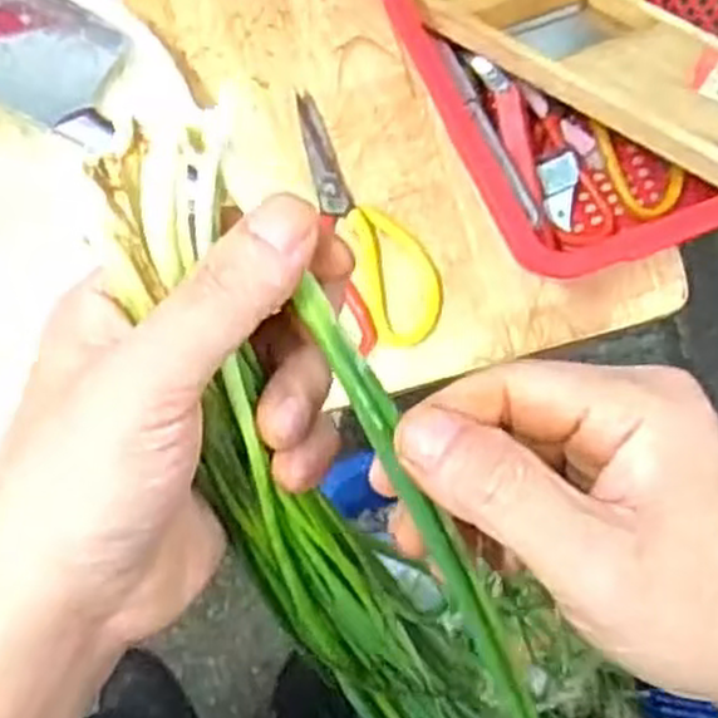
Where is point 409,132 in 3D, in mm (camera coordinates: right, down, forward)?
(37, -165, 723)

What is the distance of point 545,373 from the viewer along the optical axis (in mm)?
274

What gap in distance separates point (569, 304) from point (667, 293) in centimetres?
7.5

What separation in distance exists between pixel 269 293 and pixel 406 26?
1.410 feet

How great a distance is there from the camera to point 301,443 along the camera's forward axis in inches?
11.46

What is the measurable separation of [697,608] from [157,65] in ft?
1.827

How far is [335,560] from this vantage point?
309 mm

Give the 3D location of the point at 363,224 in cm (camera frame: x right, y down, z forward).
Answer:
(0.3, -9.5, 69.4)

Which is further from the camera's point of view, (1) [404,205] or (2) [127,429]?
(1) [404,205]

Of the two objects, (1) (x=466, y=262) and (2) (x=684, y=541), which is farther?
(1) (x=466, y=262)

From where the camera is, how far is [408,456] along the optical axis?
0.877 feet

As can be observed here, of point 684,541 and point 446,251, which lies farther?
point 446,251

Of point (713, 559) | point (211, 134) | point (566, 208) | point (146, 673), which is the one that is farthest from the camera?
point (146, 673)

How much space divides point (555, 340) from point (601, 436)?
43.1 centimetres

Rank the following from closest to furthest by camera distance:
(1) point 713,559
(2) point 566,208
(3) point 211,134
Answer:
(1) point 713,559 < (3) point 211,134 < (2) point 566,208

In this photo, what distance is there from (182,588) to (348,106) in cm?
50.5

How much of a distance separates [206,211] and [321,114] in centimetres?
46.4

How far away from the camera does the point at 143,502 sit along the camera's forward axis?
25.7 cm

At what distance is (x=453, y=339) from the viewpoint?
683mm

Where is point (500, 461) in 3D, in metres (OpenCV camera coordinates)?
(0.037, 0.027, 0.257)

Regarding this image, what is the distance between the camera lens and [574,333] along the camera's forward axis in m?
0.693

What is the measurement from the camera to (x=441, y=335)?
684 millimetres

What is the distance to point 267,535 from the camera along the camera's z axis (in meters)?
0.298
